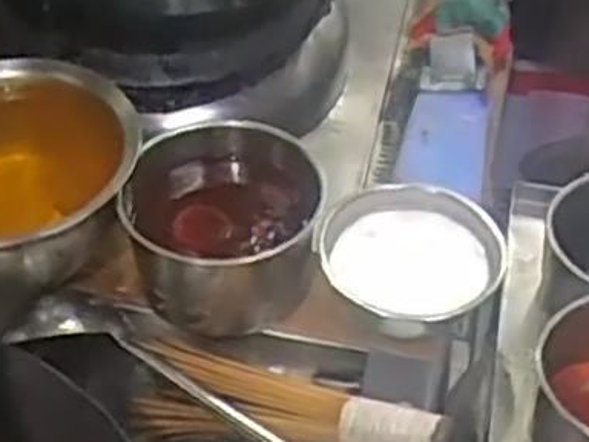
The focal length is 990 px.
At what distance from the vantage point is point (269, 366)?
39.44 inches

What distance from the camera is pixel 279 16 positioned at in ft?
3.75

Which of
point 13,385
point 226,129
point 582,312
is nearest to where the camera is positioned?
point 13,385

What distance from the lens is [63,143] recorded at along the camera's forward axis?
99.9cm

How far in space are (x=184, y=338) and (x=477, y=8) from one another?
0.53 metres

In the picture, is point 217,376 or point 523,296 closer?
point 217,376

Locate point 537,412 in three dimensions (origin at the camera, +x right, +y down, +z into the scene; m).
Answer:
(0.216, 0.171, 0.909)

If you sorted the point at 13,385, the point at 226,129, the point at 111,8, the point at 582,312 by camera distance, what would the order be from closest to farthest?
1. the point at 13,385
2. the point at 582,312
3. the point at 226,129
4. the point at 111,8

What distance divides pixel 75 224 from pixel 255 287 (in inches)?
7.50

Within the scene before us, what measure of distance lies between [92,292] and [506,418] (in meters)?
0.41

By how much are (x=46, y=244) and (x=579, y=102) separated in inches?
47.76

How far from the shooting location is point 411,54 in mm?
1282

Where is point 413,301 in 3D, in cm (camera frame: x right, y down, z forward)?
(11.7, 8.0, 99.7)

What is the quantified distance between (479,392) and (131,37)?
0.56 metres

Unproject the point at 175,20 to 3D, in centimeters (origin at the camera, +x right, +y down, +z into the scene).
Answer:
(-13.3, -22.3, 109.7)

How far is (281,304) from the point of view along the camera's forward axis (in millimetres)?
1008

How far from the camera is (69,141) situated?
1000mm

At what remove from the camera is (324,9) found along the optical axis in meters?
1.29

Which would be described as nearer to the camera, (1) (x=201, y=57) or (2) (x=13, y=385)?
(2) (x=13, y=385)

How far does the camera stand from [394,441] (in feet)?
2.68

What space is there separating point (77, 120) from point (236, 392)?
325 mm

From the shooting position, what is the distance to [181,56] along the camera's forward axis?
43.89 inches

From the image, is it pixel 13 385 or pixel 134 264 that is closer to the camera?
pixel 13 385
